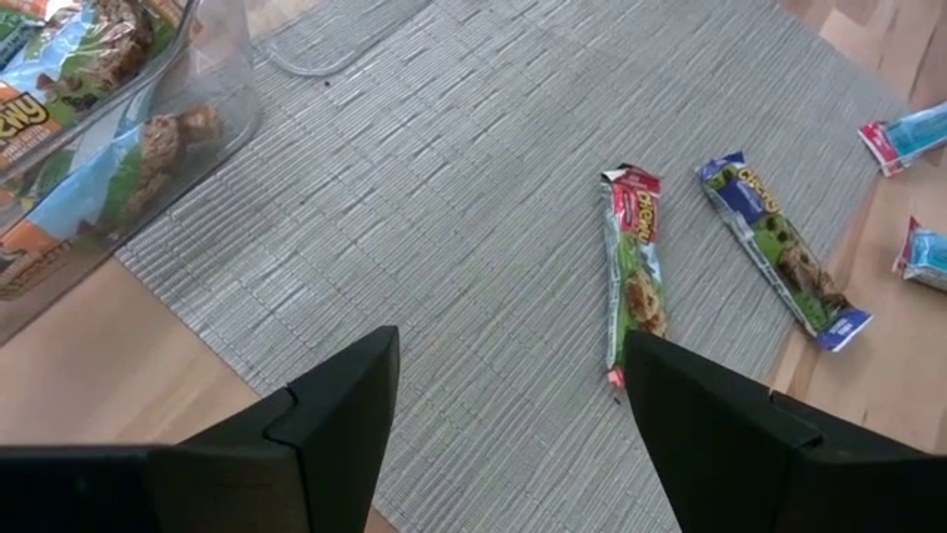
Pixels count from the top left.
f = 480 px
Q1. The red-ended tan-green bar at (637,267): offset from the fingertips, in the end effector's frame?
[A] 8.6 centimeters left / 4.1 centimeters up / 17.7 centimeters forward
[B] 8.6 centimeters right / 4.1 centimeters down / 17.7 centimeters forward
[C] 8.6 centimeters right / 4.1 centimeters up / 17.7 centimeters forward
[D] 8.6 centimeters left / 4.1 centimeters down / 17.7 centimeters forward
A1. B

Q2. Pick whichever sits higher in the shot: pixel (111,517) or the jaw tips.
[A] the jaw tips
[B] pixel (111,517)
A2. A

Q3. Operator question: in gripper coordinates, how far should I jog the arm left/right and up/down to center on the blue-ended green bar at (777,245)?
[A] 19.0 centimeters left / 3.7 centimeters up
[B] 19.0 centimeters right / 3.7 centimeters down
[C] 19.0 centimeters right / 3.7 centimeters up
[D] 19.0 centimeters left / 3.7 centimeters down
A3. B

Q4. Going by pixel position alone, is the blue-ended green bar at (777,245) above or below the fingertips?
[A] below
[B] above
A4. B

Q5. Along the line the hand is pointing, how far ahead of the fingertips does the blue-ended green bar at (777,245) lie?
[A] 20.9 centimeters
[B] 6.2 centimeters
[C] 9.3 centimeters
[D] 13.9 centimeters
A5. A

